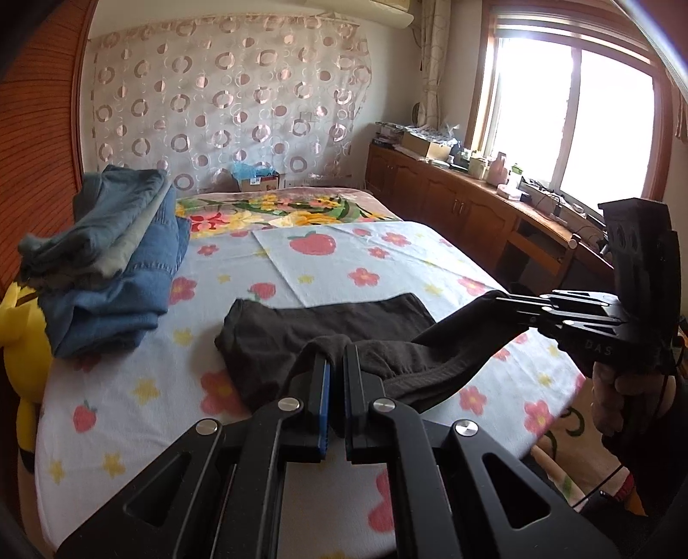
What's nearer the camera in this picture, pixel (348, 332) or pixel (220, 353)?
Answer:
Pixel (220, 353).
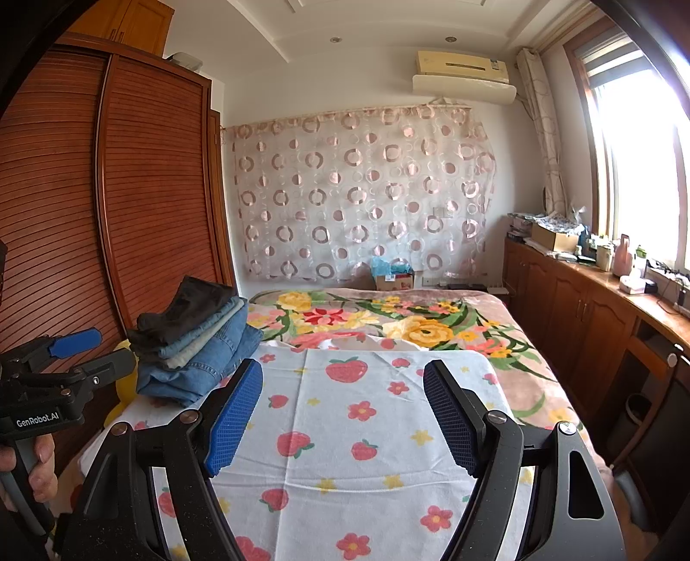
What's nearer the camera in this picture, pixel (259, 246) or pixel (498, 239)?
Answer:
Pixel (498, 239).
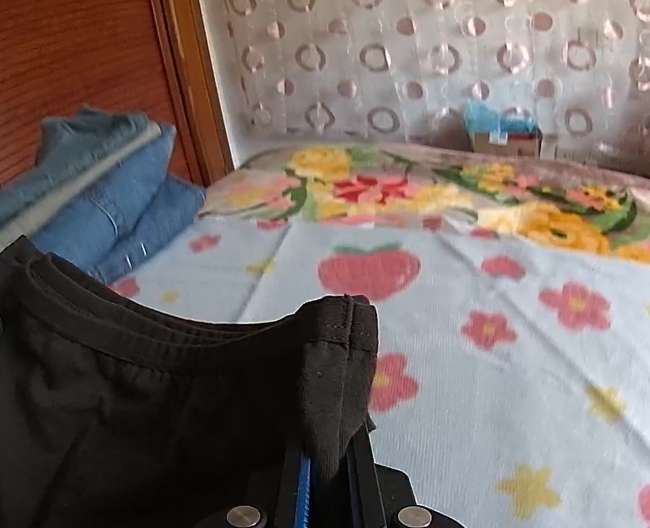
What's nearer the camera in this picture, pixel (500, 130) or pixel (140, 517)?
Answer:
Pixel (140, 517).
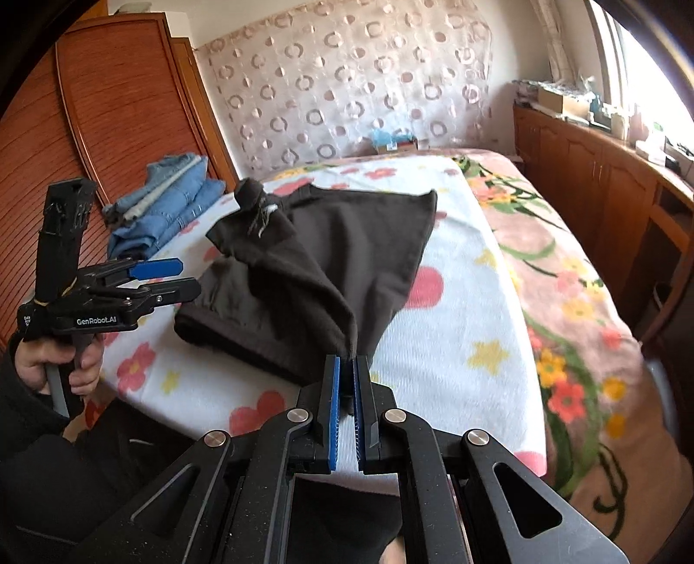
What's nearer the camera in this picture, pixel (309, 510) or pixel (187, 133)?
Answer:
Pixel (309, 510).
